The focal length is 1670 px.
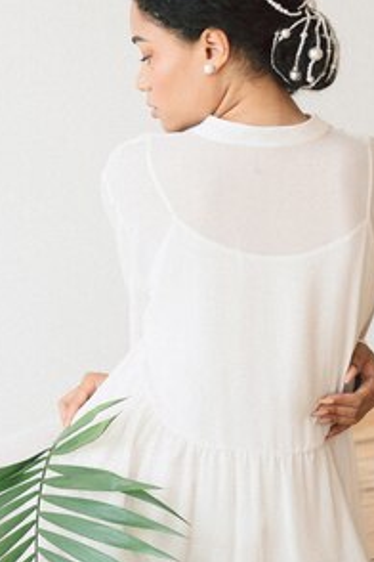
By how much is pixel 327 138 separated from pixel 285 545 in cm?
66

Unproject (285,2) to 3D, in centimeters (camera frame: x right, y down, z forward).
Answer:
(15, -43, 260)

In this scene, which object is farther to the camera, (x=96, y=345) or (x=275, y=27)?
(x=96, y=345)

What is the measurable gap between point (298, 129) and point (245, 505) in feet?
1.99

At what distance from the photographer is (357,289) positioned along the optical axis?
8.79 feet

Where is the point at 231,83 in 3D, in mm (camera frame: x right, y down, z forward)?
(71, -311, 2623)

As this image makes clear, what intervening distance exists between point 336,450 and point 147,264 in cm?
50

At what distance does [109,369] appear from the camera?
4.00 m

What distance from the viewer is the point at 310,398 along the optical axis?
2.71m

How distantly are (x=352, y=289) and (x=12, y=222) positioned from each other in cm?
131

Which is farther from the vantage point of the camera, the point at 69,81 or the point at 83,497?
the point at 69,81

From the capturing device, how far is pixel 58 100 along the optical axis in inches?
149

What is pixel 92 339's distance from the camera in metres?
3.96

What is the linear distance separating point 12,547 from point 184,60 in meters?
0.80

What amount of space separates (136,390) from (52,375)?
50.5 inches

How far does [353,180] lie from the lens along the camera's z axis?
266 centimetres

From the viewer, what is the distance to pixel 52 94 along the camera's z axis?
379 centimetres

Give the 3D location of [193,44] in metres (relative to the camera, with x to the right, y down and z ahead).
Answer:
(0.01, -0.37, 2.61)

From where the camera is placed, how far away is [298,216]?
8.56ft

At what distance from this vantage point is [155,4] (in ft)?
8.59

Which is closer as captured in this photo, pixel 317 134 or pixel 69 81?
pixel 317 134
